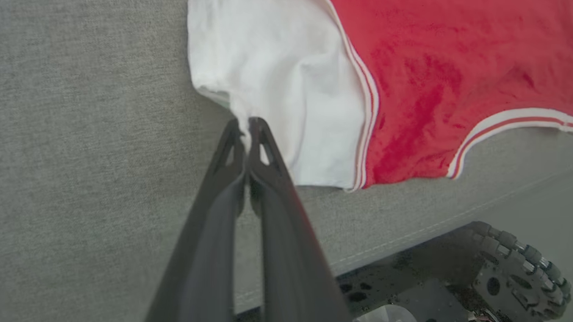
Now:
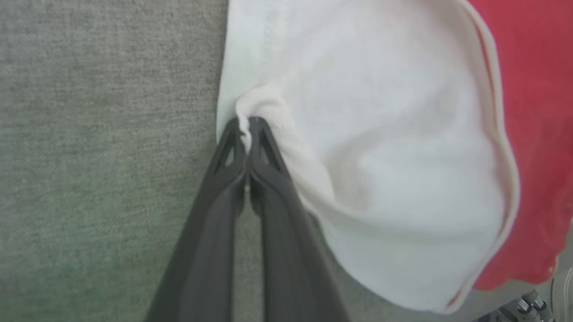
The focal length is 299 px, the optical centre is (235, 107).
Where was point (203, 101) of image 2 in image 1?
[173, 67]
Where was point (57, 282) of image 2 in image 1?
[97, 181]
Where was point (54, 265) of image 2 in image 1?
[94, 169]
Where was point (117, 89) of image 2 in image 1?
[123, 64]
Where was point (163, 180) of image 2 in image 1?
[155, 115]
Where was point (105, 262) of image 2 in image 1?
[124, 167]
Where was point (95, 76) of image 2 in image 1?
[111, 59]
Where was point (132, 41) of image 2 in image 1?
[129, 38]
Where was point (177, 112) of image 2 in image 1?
[159, 75]
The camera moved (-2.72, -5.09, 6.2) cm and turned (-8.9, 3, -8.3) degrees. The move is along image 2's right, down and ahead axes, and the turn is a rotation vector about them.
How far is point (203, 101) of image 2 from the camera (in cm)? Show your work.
In image 1: (173, 67)
Lens distortion: small
With the camera's turn undone = (173, 67) rotated by (8.9, -3, 8.3) degrees = (164, 7)
Shift in y = 7 − 101 = -94 px
Pixels from centre = 7 − 107 = -100 px
Depth = (focal length × move down − pixels from centre × move ahead) ÷ shift = (299 × (-5.09) − (-100) × 6.2) ÷ (-94) = (-1521.91 − (-620)) ÷ (-94) = -901.91 ÷ (-94) = 9.6 cm
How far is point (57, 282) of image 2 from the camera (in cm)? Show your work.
In image 1: (97, 181)
Lens distortion: too large to triangulate
Depth ≈ 8.9 cm
